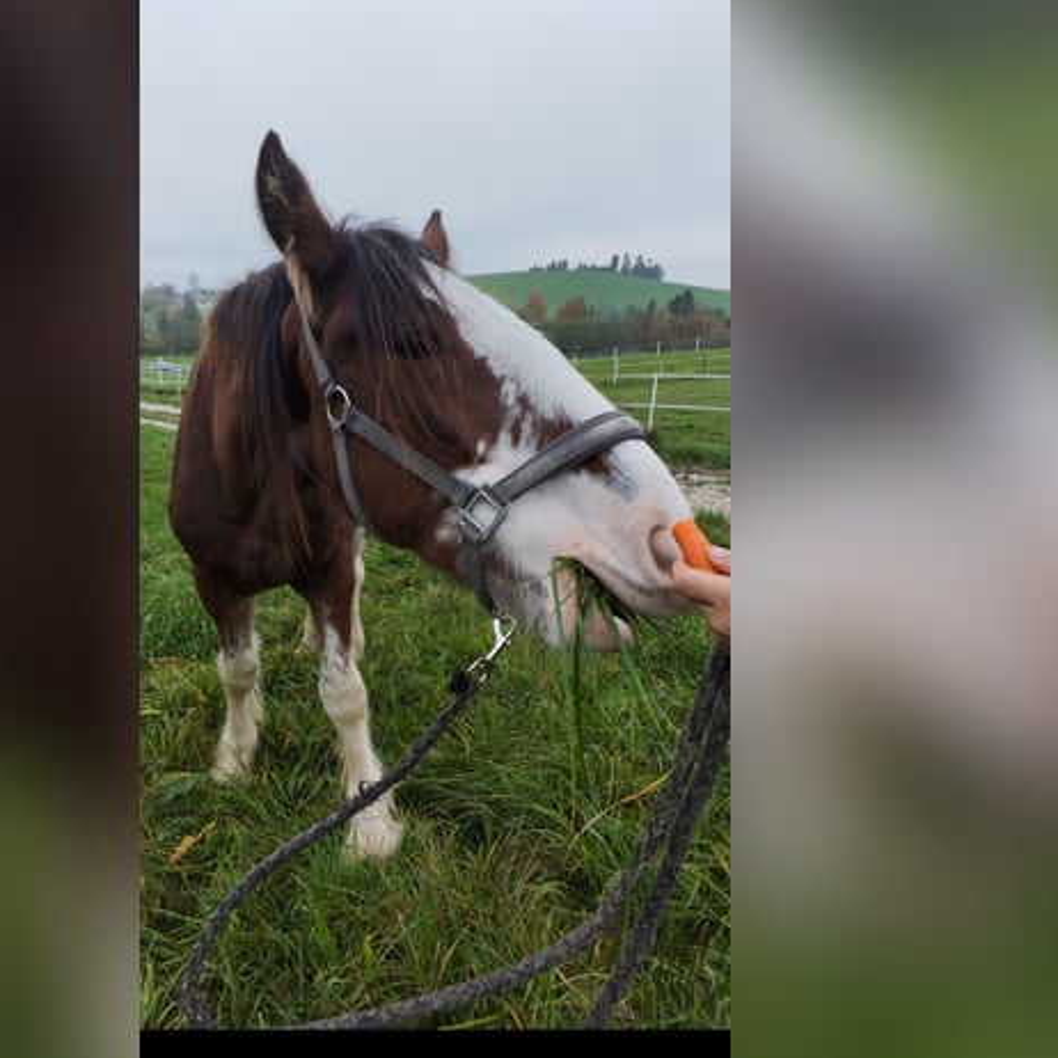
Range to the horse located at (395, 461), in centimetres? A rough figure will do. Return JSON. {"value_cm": 113}
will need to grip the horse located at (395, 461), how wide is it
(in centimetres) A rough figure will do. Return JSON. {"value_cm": 52}
